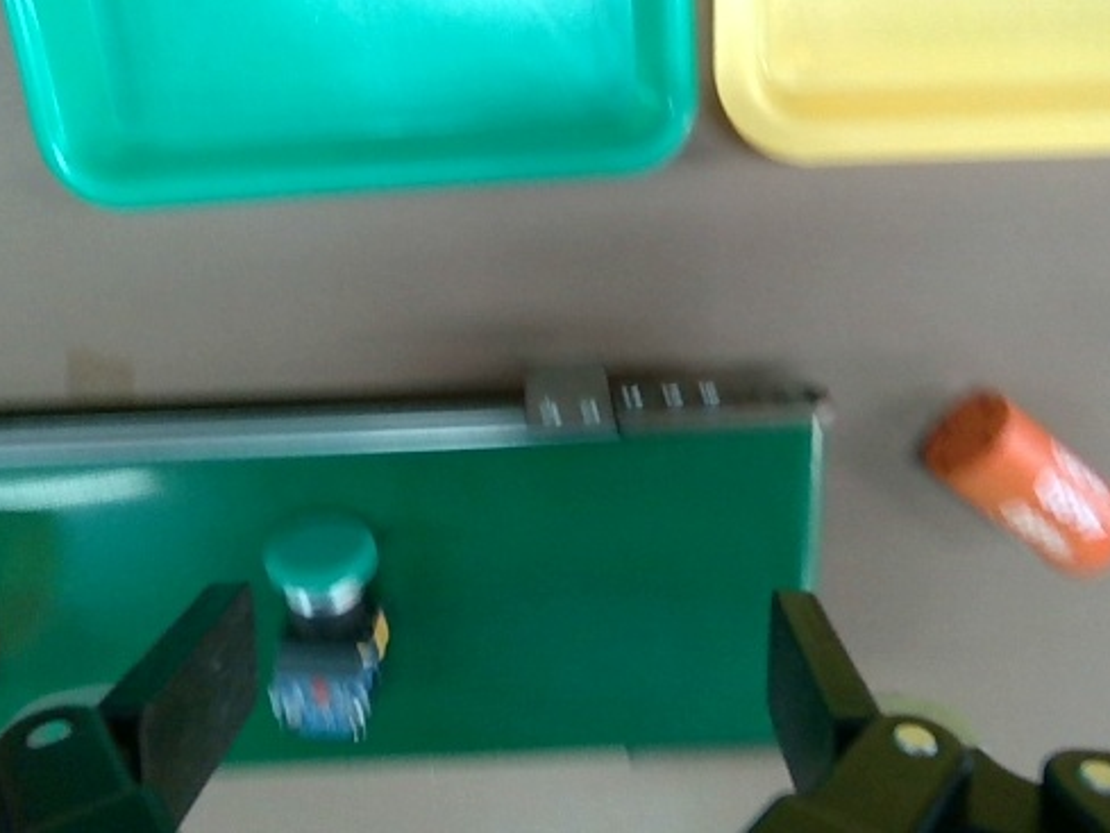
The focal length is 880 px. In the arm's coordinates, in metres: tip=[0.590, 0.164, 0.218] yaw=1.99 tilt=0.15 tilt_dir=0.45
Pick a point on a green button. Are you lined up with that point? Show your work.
Green button: at (323, 620)
Spot straight below the gripper: (544, 294)
Gap right in the image: about -0.083 m
Gap up in the image: about -0.105 m
Image right, in the arm's axes = (cos(yaw), sin(yaw)) = (cos(1.99), sin(1.99)) = (-0.407, 0.913)
Image up, in the arm's axes = (-sin(yaw), cos(yaw)) = (-0.913, -0.407)
Move = gap right * image right + gap up * image up = -0.083 * (-0.407, 0.913) + (-0.105) * (-0.913, -0.407) = (0.130, -0.033) m
Goal = tip + move = (0.590, 0.164) + (0.130, -0.033) = (0.720, 0.131) m
Length of the move = sqrt(0.130^2 + (-0.033)^2) = 0.134 m
Lined up (within 0.02 m)? 0.134 >= 0.02, so no
